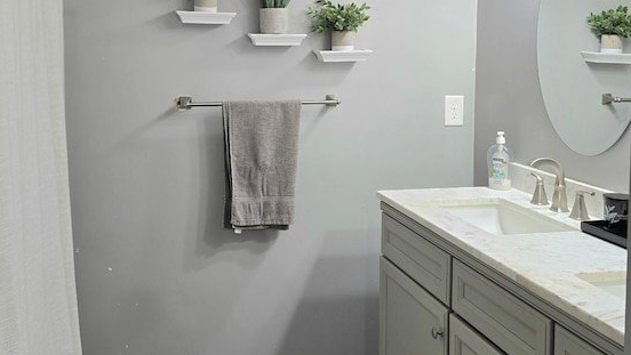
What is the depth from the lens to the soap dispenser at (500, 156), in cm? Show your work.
Edges: (499, 131), (498, 189)
Actual size across the line of sight: about 21.9 cm
Apparent size = sqrt((499 - 498)^2 + (189 - 131)^2) = 58 px
Focal length: about 690 px
Distance from the camera = focal length * actual size / apparent size = 690 * 21.9 / 58 = 260.5 cm
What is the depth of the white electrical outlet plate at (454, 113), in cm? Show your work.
Edges: (454, 95), (454, 127)
Actual size across the line of sight: about 13.5 cm
Apparent size = 127 - 95 = 32 px
Distance from the camera = focal length * actual size / apparent size = 690 * 13.5 / 32 = 291.1 cm
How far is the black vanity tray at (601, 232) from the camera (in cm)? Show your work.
Edges: (580, 230), (627, 230)
Actual size across the line of sight: about 12.6 cm
Apparent size = 627 - 580 = 47 px
Distance from the camera = focal length * actual size / apparent size = 690 * 12.6 / 47 = 185.0 cm
